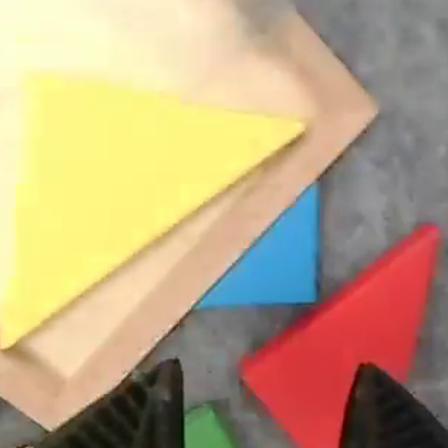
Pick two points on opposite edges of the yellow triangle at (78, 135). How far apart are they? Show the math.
Actual size ≈ 4.7 cm
Edges: (37, 79), (153, 239)
Size in the image = √((153 − 37)² + (239 − 79)²) = 198 px
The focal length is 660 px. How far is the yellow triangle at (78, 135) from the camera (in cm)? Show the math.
Distance = focal length × actual size ÷ size in the image = 660 × 4.7 ÷ 198 = 15.7 cm
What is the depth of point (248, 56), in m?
0.166
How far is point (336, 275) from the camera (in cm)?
18.6
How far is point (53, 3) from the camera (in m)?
0.156
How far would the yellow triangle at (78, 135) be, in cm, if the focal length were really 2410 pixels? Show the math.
Distance = focal length × actual size ÷ size in the image = 2410 × 4.7 ÷ 198 = 57.2 cm
